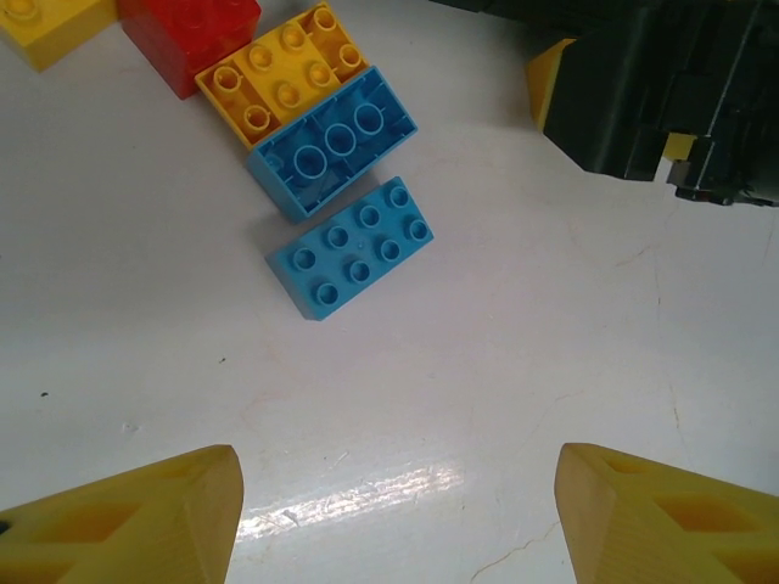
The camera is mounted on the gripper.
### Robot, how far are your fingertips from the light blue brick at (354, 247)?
approx. 4.4 inches

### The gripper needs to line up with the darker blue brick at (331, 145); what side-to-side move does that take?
left: 1.0 inches

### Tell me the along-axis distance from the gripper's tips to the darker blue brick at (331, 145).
approx. 5.1 inches

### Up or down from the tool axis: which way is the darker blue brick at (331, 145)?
up

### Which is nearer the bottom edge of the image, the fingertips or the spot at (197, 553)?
the spot at (197, 553)

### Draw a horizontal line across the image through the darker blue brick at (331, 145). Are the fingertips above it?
no

